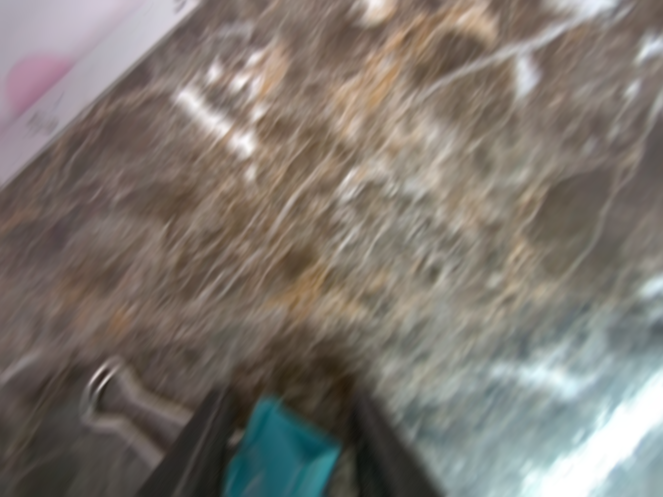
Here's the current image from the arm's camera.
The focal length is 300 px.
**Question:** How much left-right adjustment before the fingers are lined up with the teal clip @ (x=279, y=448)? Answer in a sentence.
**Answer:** The sideways correction needed to align the end effector with the teal clip @ (x=279, y=448) is 3 mm left.

